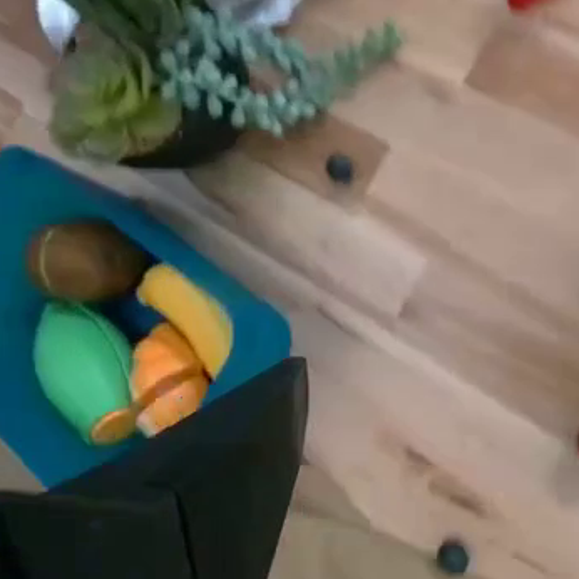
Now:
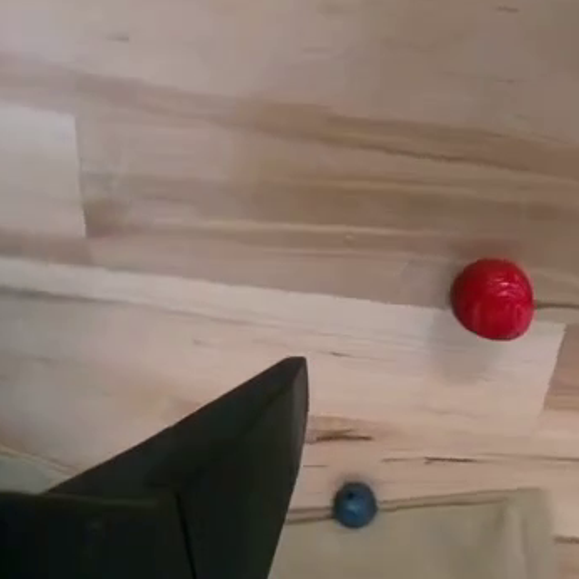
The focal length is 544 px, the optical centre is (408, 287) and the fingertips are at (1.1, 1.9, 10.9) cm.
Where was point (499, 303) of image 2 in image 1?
out of view
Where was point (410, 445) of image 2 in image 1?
[509, 536]
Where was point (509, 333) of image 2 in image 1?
out of view
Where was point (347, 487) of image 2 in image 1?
[452, 544]
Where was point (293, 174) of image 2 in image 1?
[519, 331]
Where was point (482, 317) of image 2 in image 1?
out of view
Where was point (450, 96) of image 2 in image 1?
out of view
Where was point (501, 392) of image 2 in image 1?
out of view
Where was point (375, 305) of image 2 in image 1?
[530, 424]
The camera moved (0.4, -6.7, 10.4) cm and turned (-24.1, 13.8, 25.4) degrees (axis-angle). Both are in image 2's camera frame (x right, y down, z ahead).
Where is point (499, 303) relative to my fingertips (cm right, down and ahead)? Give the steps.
Match in image 1: out of view, so can't triangulate
Estimated depth ≈ 14.7 cm
Right of the camera = (x - centre x) × depth / focal length = (499 - 408) × 14.7 / 544 = 2.5 cm
Down from the camera = (y - centre y) × depth / focal length = (303 - 287) × 14.7 / 544 = 0.4 cm
Offset = (right, down, depth) - fingertips = (2.5, 0.4, 14.7) - (1.1, 1.9, 10.9) = (1.4, -1.5, 3.8) cm
Would closing now pinch that exact spot? no
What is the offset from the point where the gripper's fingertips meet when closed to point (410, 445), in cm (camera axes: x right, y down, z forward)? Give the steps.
Match in image 1: (509, 536)
Lens distortion: small
With the camera's turn undone = (509, 536) rotated by (24.1, -13.8, -25.4) degrees = (415, 263)
Disparity in y = 263 - 445 = -182 px
Pixels from centre = 263 - 287 = -24 px
Depth = (focal length × move down - pixels from centre × move ahead) / disparity = (544 × (-6.7) - (-24) × 10.4) / (-182) = (-3644.8 - (-249.6)) / (-182) = -3395.2 / (-182) = 18.7 cm
Right of the camera = (x - centre x) × depth / focal length = (410 - 408) × 18.7 / 544 = 0.1 cm
Down from the camera = (y - centre y) × depth / focal length = (445 - 287) × 18.7 / 544 = 5.4 cm
Offset = (right, down, depth) - fingertips = (0.1, 5.4, 18.7) - (1.1, 1.9, 10.9) = (-1.0, 3.5, 7.8) cm
Would closing now pinch that exact spot? no
